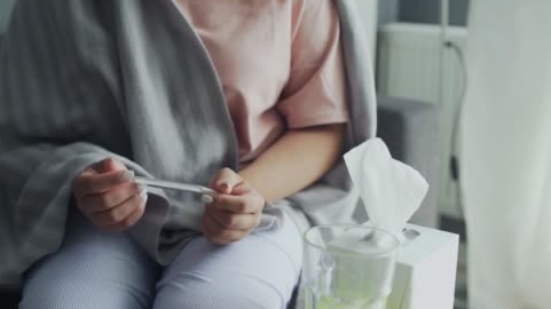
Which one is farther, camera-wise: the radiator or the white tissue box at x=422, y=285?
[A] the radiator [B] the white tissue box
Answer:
A
